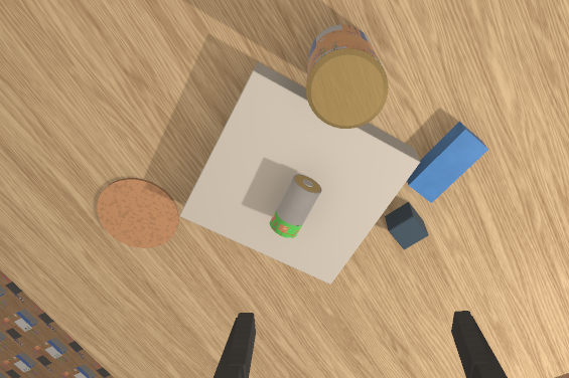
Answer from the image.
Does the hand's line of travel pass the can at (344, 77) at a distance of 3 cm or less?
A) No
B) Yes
B) Yes

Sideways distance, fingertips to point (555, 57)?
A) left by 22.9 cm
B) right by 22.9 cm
B) right by 22.9 cm

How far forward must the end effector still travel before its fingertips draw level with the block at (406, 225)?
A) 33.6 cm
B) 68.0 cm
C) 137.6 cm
A) 33.6 cm

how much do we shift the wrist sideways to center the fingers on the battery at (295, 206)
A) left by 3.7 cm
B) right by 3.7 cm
A) left by 3.7 cm

